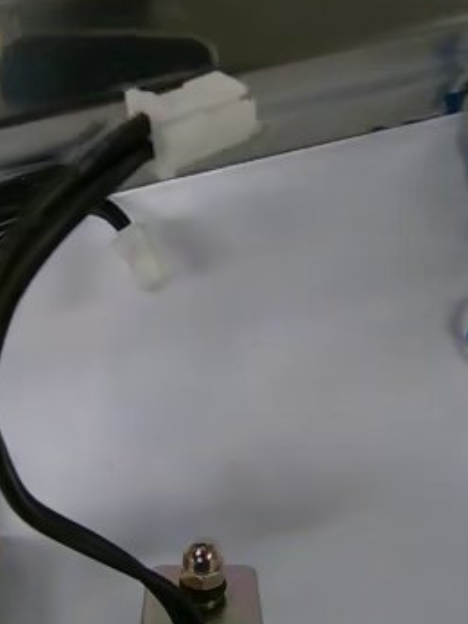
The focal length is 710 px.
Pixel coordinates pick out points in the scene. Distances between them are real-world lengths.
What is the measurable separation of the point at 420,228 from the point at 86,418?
5.9 centimetres

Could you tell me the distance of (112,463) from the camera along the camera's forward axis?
0.111 metres

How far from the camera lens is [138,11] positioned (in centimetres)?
6.8

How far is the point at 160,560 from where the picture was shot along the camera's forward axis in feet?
0.386

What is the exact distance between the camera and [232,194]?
0.340 feet

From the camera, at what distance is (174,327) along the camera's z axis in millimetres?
107

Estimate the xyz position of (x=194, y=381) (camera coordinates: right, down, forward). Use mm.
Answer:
(-6, 11, 110)

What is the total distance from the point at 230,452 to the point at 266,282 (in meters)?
0.029

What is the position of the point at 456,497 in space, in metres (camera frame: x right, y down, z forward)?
(0.039, 0.033, 0.125)

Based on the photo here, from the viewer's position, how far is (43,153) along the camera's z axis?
8.1 centimetres

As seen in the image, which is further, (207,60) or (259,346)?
(259,346)

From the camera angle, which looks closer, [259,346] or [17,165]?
[17,165]

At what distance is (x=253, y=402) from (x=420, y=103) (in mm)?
51

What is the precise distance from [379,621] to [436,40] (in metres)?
0.101

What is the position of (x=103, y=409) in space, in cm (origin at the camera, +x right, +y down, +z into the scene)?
(-2.0, 1.5, 10.9)

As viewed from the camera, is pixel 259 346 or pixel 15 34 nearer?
pixel 15 34

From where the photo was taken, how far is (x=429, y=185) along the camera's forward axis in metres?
0.109

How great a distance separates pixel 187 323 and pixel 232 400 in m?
0.015

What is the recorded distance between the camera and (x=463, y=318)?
4.56 inches

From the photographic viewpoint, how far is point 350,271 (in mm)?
110

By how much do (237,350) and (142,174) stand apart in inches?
1.20
